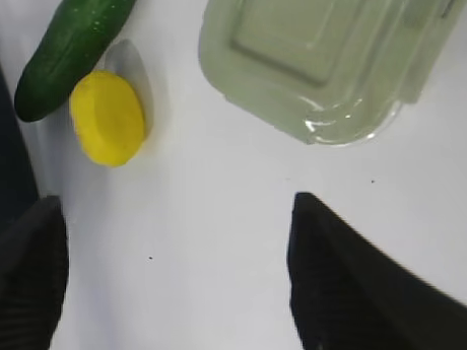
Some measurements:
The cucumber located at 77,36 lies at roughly 34 centimetres from the camera.
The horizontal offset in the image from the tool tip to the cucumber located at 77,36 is 6 centimetres to the left.
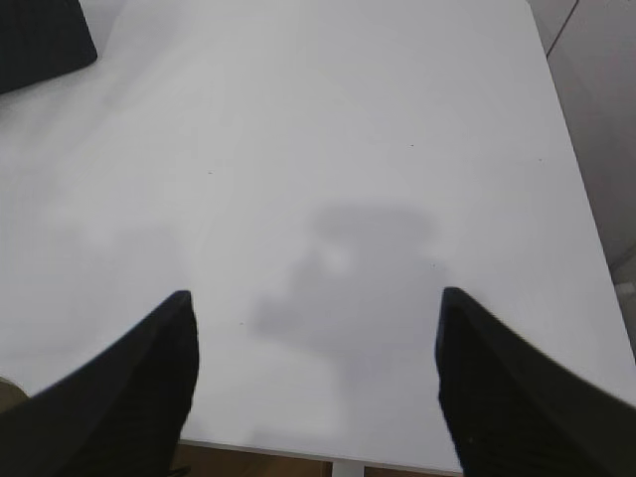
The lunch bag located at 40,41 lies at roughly 44 centimetres from the camera.
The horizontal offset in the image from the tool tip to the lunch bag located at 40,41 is 24 centimetres to the left.
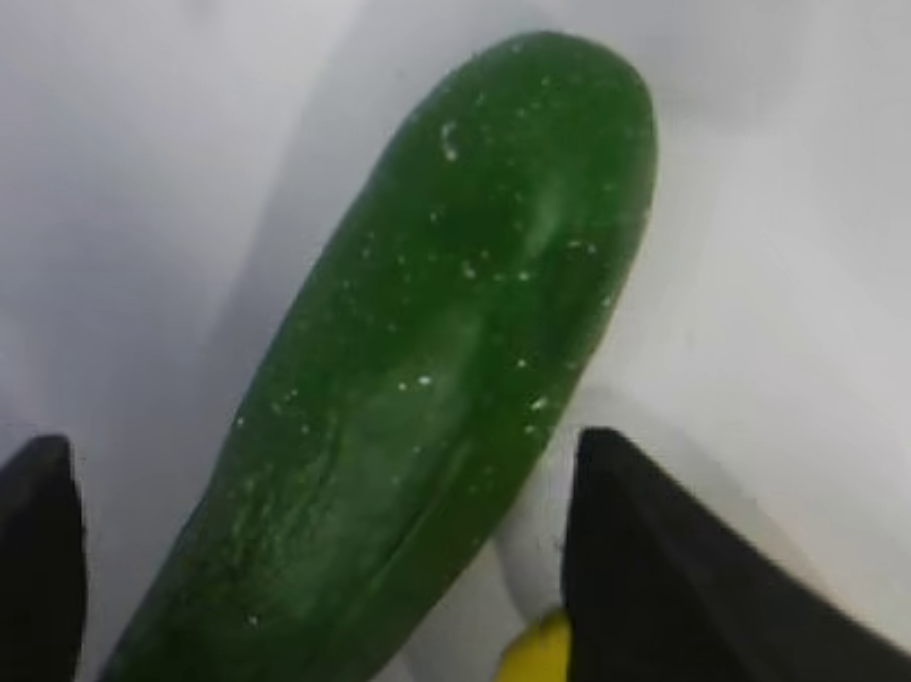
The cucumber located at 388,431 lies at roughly 15 centimetres from the camera.
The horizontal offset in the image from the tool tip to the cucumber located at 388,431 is 1 centimetre to the right.
